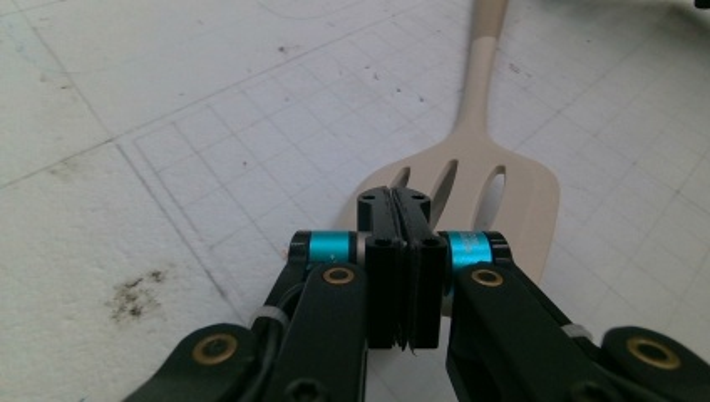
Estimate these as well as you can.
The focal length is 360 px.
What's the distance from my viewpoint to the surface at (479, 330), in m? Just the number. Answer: 0.060
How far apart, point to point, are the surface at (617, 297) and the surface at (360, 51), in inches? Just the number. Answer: 7.3
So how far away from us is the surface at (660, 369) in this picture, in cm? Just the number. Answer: 5.0
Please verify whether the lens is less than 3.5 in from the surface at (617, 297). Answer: no
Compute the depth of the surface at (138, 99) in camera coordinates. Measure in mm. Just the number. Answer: 184
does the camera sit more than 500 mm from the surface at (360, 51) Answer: no
